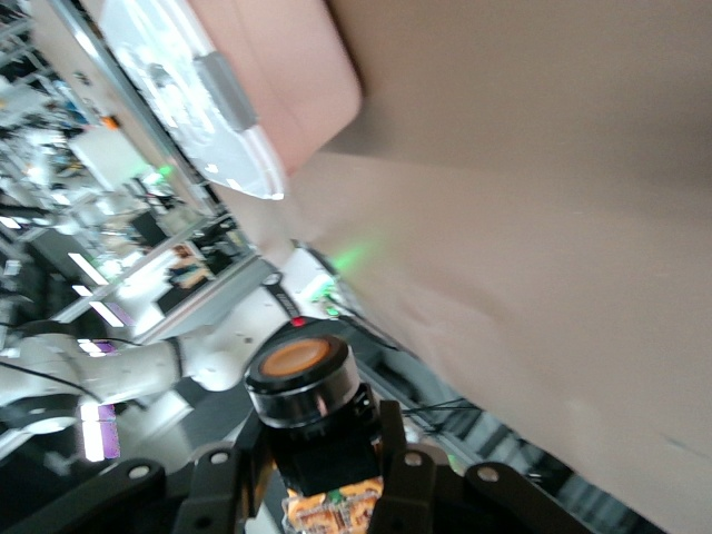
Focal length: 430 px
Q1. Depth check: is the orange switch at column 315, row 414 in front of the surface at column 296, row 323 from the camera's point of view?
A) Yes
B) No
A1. A

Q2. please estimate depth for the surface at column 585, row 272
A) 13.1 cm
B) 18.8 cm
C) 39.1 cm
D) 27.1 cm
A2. C

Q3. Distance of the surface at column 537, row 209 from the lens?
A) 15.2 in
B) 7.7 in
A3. A

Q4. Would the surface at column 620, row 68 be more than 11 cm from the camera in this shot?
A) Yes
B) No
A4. A

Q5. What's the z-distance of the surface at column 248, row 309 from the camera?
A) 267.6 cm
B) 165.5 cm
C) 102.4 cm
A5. C

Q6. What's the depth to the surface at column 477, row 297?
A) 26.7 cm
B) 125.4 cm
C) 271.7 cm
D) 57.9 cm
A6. D

